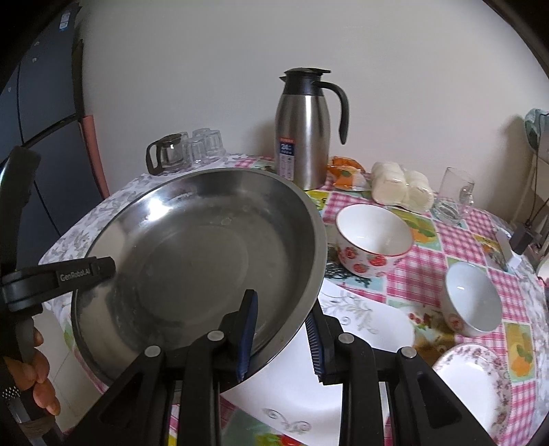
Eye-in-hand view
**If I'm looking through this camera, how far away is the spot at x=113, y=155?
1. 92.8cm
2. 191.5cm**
1. 92.8cm

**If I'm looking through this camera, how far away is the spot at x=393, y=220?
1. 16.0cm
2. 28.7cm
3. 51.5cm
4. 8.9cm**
2. 28.7cm

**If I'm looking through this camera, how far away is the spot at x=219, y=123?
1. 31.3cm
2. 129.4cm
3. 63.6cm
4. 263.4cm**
3. 63.6cm

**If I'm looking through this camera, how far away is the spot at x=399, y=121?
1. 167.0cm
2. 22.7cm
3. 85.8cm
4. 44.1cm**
4. 44.1cm

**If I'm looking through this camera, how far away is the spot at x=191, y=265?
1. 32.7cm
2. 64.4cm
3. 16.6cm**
3. 16.6cm

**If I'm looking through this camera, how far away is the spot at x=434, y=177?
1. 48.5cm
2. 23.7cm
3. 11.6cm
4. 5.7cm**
1. 48.5cm

